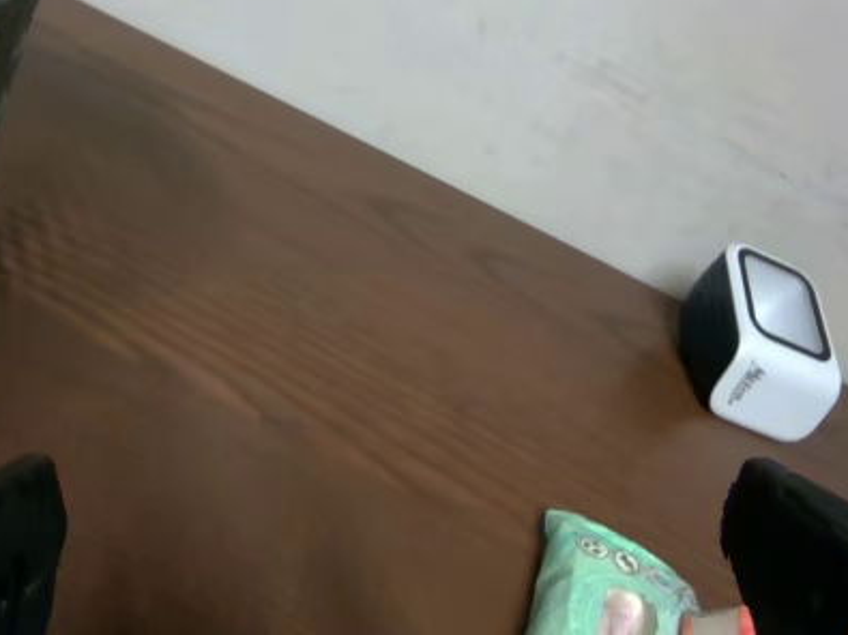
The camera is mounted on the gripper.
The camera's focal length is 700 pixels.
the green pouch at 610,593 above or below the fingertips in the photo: Below.
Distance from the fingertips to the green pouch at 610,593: 236 mm.
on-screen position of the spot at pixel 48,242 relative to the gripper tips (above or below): Above.
